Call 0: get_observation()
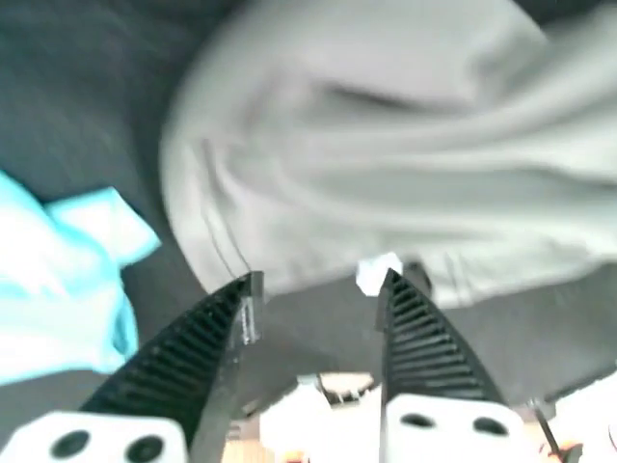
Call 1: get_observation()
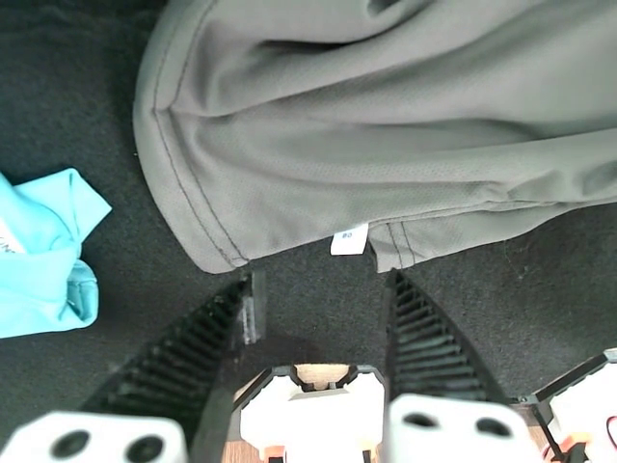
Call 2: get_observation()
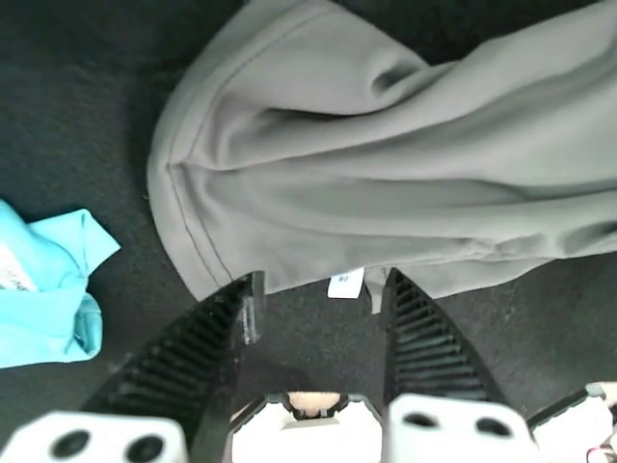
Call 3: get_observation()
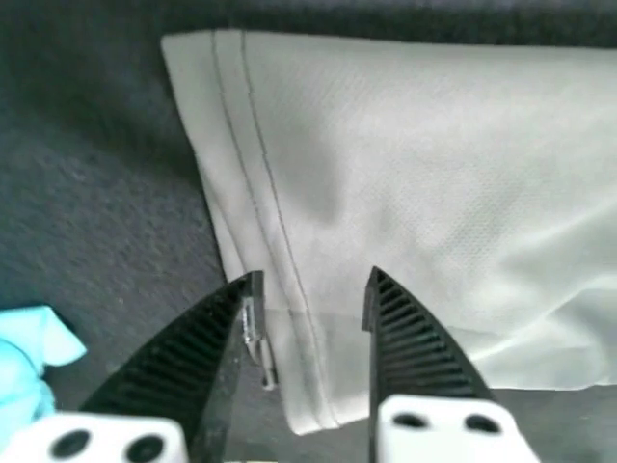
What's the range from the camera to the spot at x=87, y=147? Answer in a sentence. Measured from the camera, the spot at x=87, y=147 is 0.149 metres away.
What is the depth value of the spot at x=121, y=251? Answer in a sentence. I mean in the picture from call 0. Relative to the camera, the spot at x=121, y=251 sits at a depth of 0.170 metres.
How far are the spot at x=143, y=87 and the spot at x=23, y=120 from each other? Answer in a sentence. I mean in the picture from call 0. The vector from the spot at x=143, y=87 to the spot at x=23, y=120 has a length of 0.039 metres.
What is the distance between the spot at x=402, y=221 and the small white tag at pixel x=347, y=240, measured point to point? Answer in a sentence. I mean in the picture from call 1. The 3D distance between the spot at x=402, y=221 and the small white tag at pixel x=347, y=240 comes to 0.025 metres.
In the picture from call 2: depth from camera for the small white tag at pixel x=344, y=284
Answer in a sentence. The distance from the camera to the small white tag at pixel x=344, y=284 is 0.205 metres.
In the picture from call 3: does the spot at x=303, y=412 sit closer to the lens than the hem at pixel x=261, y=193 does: No
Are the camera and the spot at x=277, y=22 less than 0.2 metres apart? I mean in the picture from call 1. Yes
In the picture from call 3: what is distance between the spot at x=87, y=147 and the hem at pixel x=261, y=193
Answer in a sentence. The vector from the spot at x=87, y=147 to the hem at pixel x=261, y=193 has a length of 0.061 metres.
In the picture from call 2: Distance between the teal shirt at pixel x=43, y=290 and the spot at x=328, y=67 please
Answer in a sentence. The Euclidean distance from the teal shirt at pixel x=43, y=290 to the spot at x=328, y=67 measures 0.140 metres.
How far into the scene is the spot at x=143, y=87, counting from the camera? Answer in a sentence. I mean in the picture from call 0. The estimated depth of the spot at x=143, y=87 from the camera is 0.131 metres.
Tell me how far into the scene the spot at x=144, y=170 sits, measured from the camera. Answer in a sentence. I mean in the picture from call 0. The camera is separated from the spot at x=144, y=170 by 0.151 metres.
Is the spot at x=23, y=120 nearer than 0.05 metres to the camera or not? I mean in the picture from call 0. No
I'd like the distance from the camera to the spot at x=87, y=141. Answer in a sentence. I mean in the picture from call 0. The image puts the spot at x=87, y=141 at a depth of 0.141 metres.
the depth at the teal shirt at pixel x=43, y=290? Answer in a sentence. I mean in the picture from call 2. In camera coordinates, the teal shirt at pixel x=43, y=290 has a depth of 0.175 metres.
